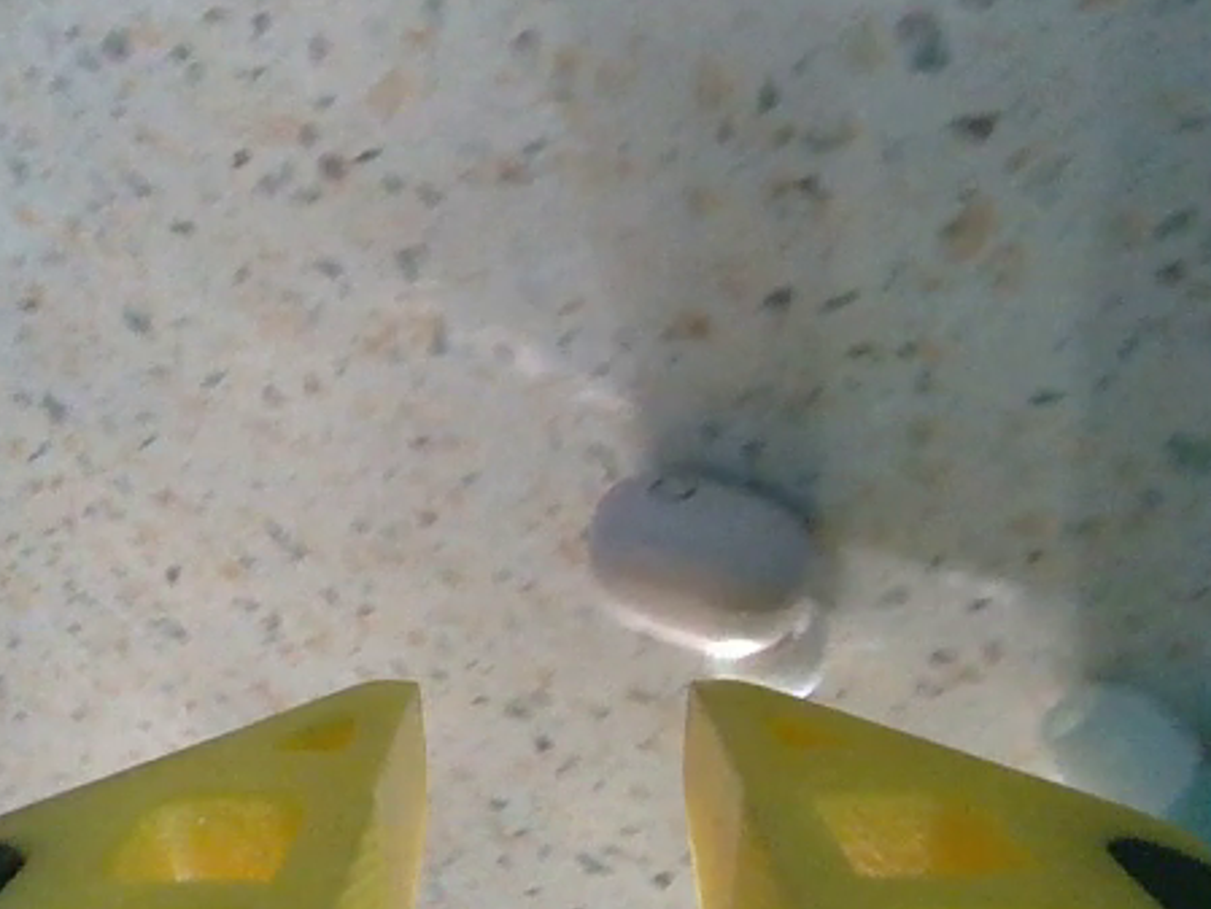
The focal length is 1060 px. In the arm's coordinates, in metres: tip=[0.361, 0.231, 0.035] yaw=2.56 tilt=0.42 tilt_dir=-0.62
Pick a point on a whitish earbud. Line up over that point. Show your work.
Whitish earbud: at (699, 562)
Spot straight below the gripper: (620, 616)
Error right in the picture ≈ 0.008 m
Error up in the picture ≈ 0.009 m
Picture right, in the arm's axes = (cos(yaw), sin(yaw)) = (cos(2.56), sin(2.56)) = (-0.836, 0.549)
Picture up, in the arm's axes = (-sin(yaw), cos(yaw)) = (-0.549, -0.836)
Move = error right × picture right + error up × picture up = 0.008 × (-0.836, 0.549) + 0.009 × (-0.549, -0.836) = (-0.012, -0.003) m
New position = tip + move = (0.361, 0.231) + (-0.012, -0.003) = (0.349, 0.228) m
Length of the move = √((-0.012)² + (-0.003)²) = 0.012 m
Lined up to begin with (within 0.02 m)? 0.012 < 0.02, so yes
